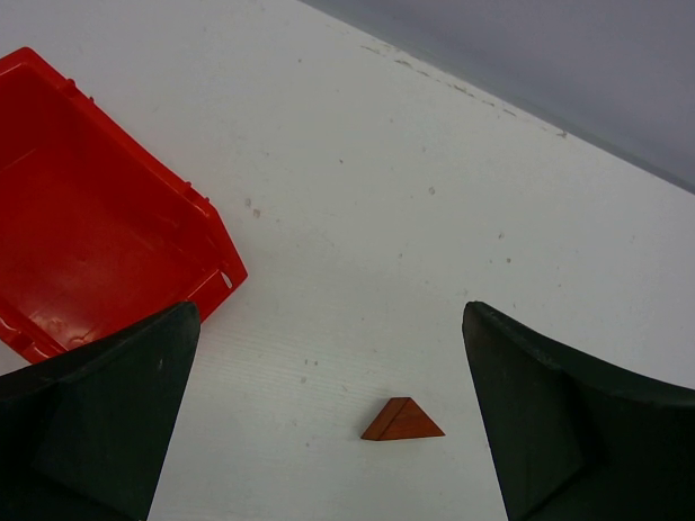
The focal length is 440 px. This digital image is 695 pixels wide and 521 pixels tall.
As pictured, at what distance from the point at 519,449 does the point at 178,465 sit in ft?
0.83

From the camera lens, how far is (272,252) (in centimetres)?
35.7

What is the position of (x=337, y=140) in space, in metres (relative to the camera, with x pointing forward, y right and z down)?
(0.416, -0.010, -0.114)

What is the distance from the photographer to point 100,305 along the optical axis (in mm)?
294

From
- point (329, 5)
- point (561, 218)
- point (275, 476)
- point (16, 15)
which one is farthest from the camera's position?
point (561, 218)

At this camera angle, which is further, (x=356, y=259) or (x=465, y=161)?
(x=465, y=161)

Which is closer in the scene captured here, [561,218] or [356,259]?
[356,259]

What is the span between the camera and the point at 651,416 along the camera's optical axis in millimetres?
58

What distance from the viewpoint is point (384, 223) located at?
0.41 metres

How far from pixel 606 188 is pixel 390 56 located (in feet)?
1.09

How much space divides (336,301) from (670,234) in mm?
516

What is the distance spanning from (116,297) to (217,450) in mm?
125

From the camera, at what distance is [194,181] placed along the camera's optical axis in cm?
34.9

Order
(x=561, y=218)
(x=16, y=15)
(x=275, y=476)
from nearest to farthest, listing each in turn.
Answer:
(x=275, y=476)
(x=16, y=15)
(x=561, y=218)

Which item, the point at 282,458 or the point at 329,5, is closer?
the point at 282,458

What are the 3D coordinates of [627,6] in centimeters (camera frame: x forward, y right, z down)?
(45.5, 29.6, -26.8)

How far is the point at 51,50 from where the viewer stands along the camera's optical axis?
33.6 cm

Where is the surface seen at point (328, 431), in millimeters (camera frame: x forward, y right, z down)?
(331, -15, 129)

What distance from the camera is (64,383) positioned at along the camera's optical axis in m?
0.08

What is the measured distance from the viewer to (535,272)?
468mm

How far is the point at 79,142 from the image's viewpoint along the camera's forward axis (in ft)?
0.93

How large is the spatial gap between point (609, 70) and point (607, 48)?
3.4 cm
